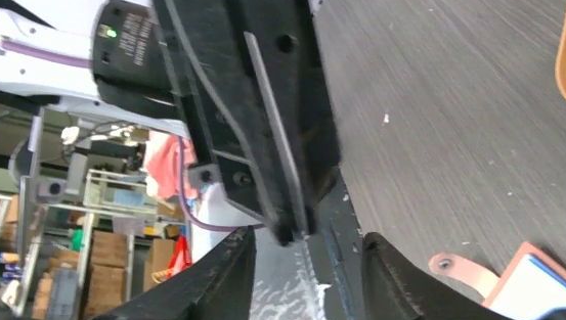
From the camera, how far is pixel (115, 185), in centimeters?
499.7 cm.

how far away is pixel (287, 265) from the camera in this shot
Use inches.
Somewhere near 25.5 in.

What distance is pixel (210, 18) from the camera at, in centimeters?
It's about 18.5 cm away.

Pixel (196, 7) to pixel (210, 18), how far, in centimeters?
Just about 0.7 cm.

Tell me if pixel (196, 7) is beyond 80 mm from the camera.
Yep

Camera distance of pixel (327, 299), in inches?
21.0 in.

